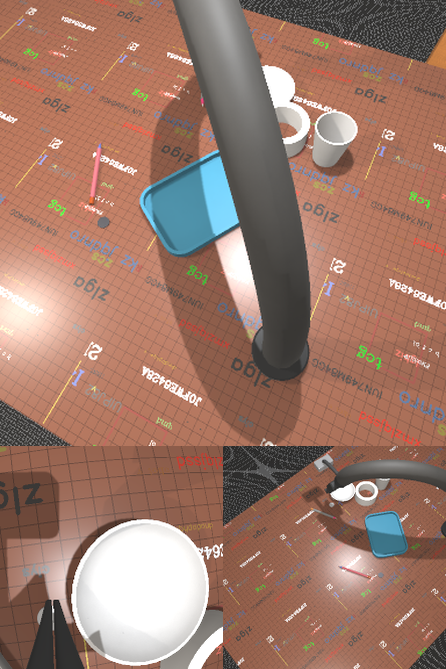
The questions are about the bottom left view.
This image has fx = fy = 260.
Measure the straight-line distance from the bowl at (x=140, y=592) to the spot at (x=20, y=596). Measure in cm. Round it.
10cm

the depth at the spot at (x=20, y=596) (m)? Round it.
0.20m

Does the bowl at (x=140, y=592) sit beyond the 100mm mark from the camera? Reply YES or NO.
YES

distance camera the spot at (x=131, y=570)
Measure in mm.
223mm

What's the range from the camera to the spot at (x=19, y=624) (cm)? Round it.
20cm

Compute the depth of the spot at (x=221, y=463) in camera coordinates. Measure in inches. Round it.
10in

